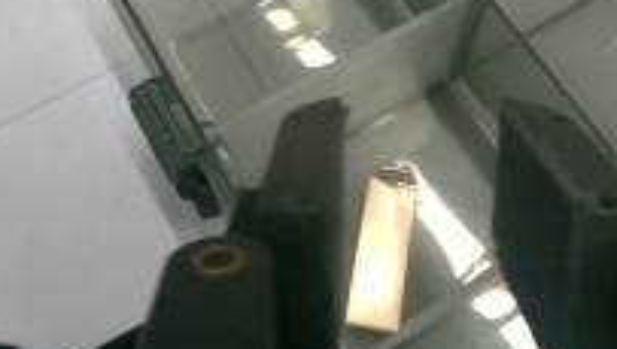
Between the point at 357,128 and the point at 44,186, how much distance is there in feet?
0.255

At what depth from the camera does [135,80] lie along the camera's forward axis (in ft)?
0.572

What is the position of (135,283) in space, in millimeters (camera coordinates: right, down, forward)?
(-40, 25, 159)

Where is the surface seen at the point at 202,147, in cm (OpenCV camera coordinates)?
(-2.0, -0.5, 12.8)

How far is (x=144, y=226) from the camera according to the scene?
0.163m

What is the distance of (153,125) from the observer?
137mm

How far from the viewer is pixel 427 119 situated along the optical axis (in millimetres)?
164

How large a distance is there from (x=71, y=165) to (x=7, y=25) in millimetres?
46

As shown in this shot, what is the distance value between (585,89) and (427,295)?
0.068 m

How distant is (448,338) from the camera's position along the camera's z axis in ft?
0.489

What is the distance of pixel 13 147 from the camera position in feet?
0.560

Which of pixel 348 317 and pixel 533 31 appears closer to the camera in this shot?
pixel 348 317

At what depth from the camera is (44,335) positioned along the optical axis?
0.157 m

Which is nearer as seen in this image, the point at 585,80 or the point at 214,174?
the point at 214,174

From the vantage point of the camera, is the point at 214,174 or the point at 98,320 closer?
the point at 214,174

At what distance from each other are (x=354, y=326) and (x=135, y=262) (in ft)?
0.175

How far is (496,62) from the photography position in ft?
0.467

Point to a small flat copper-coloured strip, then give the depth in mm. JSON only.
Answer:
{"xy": [381, 253], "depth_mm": 150}
